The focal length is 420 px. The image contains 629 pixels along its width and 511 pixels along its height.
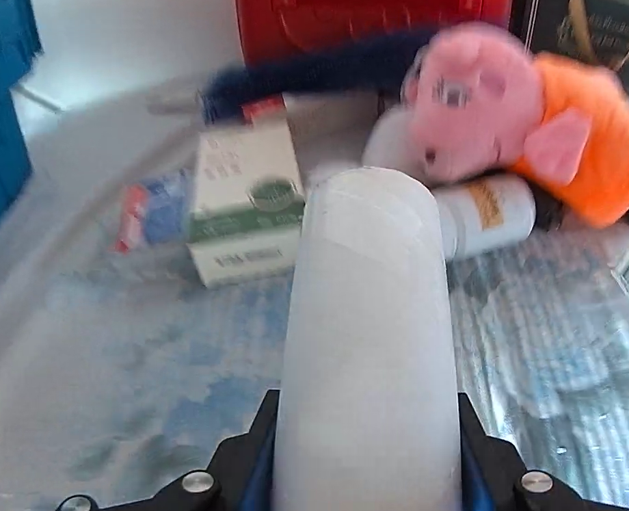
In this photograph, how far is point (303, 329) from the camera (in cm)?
11.1

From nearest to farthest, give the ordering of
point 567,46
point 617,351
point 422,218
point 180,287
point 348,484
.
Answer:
point 348,484 < point 422,218 < point 617,351 < point 180,287 < point 567,46

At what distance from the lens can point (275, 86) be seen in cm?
39.6

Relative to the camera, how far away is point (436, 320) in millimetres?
109

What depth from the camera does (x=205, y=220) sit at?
26.5cm

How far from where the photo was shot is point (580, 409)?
18.6 centimetres

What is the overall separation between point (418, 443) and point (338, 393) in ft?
0.072

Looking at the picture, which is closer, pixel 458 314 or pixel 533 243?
pixel 458 314

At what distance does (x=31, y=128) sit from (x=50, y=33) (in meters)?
0.148

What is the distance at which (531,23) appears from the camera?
428mm

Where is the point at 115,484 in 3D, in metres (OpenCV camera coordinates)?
(-0.108, 0.115, 0.178)

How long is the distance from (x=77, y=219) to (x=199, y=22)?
34.5cm

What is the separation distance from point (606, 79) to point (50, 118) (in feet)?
2.314

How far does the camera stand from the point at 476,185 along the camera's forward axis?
25.7cm

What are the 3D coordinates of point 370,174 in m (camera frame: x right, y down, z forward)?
(0.018, -0.026, 0.134)

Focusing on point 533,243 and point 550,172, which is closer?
point 550,172

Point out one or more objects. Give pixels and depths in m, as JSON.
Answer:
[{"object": "white bottle", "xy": [369, 351], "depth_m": 0.098}]

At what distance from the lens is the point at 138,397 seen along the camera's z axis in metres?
0.214
